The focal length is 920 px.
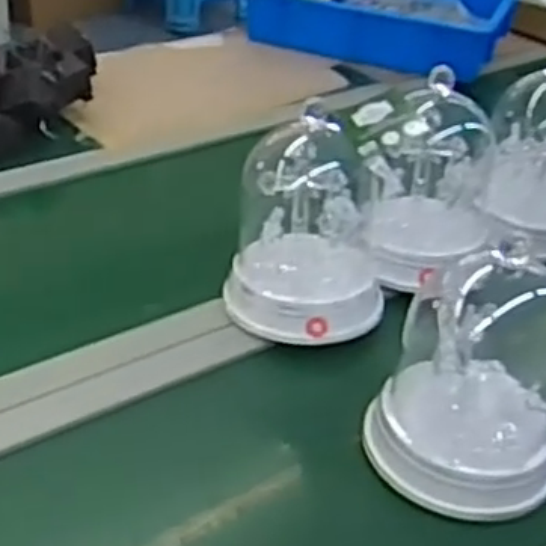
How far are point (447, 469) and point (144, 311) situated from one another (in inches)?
24.99

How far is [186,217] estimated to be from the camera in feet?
3.999

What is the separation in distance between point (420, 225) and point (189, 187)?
1.174ft

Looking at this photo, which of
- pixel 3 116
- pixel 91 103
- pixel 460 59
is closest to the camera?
pixel 3 116

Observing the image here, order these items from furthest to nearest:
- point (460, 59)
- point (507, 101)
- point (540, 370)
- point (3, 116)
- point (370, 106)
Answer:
1. point (460, 59)
2. point (3, 116)
3. point (507, 101)
4. point (370, 106)
5. point (540, 370)

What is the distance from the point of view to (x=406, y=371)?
2.429ft

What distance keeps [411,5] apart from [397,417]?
101.8 cm

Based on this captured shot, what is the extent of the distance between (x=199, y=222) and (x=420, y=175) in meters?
0.352

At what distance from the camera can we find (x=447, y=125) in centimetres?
94.5

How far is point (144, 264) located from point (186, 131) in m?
0.190

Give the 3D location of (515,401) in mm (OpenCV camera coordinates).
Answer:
(186, 99, 718)

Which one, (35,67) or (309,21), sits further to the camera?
(309,21)

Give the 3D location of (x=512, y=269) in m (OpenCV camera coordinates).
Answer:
(0.170, -0.003, 0.668)

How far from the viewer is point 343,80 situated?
140.6 cm

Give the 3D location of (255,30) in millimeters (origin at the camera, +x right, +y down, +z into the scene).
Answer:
(-29, -396, 1512)

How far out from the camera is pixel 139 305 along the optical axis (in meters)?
1.256

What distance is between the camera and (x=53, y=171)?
1126 millimetres

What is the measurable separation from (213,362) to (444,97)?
0.356m

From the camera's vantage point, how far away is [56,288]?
1.237 m

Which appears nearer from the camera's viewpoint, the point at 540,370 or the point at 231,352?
the point at 540,370

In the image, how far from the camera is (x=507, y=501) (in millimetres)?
724

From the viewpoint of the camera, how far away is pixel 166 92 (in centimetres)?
131.4

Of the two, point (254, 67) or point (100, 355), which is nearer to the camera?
point (100, 355)
